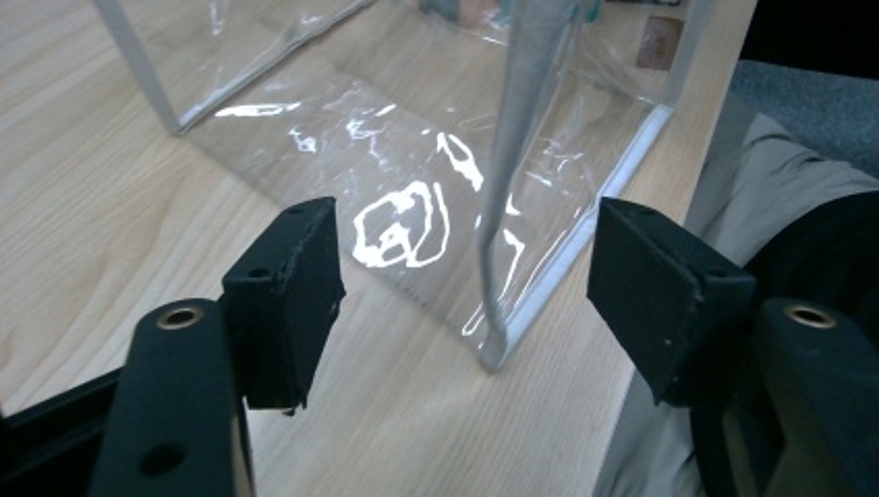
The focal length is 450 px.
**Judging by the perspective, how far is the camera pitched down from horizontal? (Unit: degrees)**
Around 57°.

